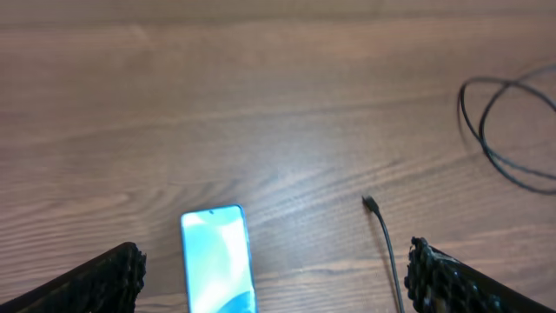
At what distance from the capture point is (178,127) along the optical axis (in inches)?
14.98

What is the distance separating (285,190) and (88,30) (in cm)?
36.6

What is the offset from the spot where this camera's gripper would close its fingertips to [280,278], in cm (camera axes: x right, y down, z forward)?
(0.3, 11.4, 24.7)

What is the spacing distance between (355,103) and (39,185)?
0.431 m

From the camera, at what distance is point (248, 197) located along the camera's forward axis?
0.365m

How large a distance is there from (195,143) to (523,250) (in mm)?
479

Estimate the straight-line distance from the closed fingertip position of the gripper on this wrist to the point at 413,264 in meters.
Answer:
0.048

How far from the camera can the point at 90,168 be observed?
1.149 feet

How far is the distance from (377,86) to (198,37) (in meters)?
0.285

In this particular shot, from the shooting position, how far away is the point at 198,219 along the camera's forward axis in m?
0.340

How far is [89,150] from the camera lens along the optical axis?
0.356 metres

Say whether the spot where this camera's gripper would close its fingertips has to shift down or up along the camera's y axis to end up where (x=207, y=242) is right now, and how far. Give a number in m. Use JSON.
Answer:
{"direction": "down", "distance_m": 0.067}

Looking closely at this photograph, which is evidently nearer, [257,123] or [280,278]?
[280,278]

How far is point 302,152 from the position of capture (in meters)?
0.393

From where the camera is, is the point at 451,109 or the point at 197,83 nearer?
the point at 197,83

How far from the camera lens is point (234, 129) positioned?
0.390 metres

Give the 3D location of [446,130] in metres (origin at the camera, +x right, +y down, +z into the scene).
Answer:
(0.259, -0.041, 0.434)

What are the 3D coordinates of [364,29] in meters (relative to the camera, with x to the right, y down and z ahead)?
(0.144, -0.213, 0.472)

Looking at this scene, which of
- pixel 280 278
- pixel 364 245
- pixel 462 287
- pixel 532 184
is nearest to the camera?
pixel 462 287

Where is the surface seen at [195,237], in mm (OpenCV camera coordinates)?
(-99, 95, 333)

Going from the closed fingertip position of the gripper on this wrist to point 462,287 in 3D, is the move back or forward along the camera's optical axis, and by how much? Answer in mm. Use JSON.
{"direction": "back", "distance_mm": 25}

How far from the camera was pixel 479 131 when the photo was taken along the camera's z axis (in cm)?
44.0

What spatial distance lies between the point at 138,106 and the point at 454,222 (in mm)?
465

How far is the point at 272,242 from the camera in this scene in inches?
13.89

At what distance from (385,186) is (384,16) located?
30.0 centimetres

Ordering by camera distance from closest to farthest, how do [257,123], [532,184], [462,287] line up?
[462,287]
[257,123]
[532,184]
